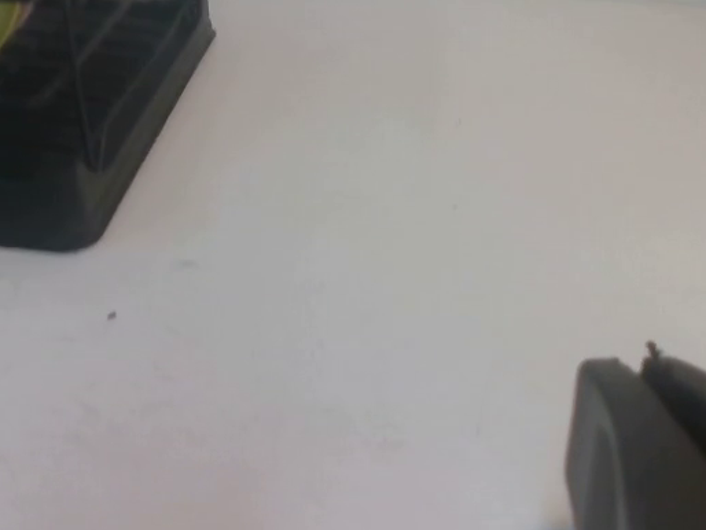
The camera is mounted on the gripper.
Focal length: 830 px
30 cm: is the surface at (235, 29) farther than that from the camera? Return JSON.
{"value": true}
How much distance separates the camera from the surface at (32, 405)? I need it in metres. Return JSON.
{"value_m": 0.303}
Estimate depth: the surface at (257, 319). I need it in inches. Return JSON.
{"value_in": 13.9}
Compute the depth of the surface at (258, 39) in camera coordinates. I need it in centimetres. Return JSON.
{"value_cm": 62.3}
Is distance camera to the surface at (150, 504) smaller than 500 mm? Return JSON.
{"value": true}
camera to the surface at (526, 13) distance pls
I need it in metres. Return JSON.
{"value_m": 0.706}
